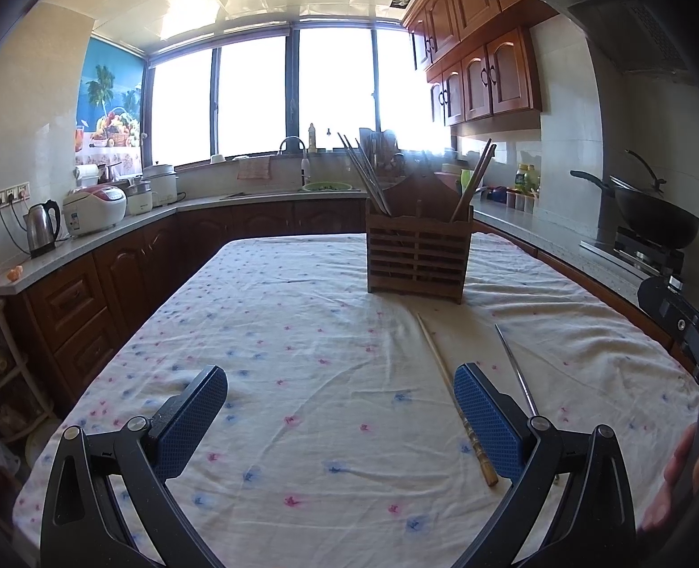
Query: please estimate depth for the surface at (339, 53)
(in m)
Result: That's 1.612m.
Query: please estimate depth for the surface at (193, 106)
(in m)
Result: That's 1.632m.
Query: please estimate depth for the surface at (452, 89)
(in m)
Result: That's 1.323m.
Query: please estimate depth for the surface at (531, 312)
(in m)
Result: That's 0.332m.
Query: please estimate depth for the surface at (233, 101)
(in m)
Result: That's 1.689m.
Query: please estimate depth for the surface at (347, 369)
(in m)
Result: That's 0.246m.
